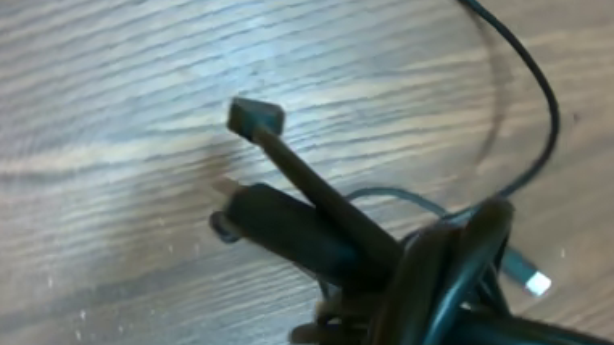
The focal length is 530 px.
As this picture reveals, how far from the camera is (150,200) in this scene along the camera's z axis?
283 mm

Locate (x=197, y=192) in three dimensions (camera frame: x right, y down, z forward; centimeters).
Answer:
(-5.7, 1.1, 28.7)

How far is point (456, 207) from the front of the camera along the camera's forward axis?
1.026 ft

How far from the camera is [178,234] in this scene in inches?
11.25

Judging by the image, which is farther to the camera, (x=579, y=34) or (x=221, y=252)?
(x=579, y=34)

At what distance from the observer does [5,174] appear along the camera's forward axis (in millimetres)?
271

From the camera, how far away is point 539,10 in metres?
0.318

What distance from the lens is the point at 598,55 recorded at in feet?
1.070

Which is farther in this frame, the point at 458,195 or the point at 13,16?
the point at 458,195

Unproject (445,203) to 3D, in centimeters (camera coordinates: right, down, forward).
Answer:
(8.4, 1.9, 31.1)

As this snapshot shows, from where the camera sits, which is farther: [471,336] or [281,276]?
[281,276]

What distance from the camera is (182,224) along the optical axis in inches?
11.26

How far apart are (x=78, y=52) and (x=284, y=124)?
10.7cm

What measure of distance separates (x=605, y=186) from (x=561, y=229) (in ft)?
0.144

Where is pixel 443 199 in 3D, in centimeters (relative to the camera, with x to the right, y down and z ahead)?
(8.3, 1.6, 31.1)

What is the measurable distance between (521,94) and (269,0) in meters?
0.162

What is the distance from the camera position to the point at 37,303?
0.904 feet

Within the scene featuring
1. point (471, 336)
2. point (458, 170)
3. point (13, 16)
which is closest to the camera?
point (471, 336)

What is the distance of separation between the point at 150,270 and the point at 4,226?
0.071 m

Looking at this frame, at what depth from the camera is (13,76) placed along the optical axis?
0.888 ft

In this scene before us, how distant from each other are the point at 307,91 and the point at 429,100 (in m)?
0.073

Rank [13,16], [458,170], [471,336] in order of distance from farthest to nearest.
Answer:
1. [458,170]
2. [13,16]
3. [471,336]

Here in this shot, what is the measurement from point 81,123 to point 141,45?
1.92 inches
